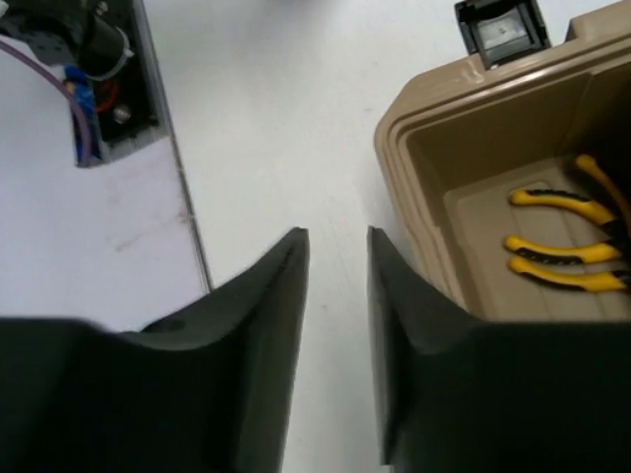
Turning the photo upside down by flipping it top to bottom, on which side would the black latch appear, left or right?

right

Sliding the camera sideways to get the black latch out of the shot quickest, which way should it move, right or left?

left

